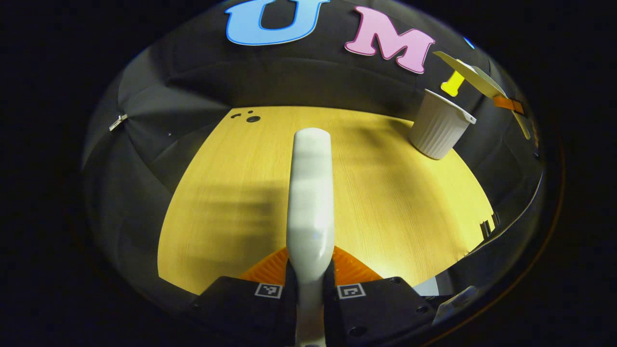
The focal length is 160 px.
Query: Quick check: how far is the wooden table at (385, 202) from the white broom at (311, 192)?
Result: 285 mm.
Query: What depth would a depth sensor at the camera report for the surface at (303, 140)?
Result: 144 mm.
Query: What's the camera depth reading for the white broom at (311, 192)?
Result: 121 mm.
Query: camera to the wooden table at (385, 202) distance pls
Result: 331 mm.
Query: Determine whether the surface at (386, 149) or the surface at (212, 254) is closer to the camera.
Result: The surface at (212, 254).
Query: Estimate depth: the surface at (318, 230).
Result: 108 mm.
